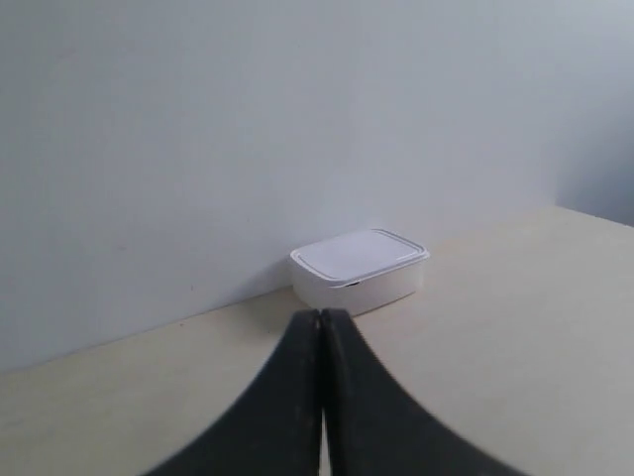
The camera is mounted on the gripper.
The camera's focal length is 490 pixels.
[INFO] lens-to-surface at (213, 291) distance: 70 cm
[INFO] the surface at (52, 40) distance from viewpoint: 51 cm
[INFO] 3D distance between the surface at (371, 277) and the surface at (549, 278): 30 cm
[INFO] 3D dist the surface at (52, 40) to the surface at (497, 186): 78 cm
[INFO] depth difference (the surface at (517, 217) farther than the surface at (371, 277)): 35 cm
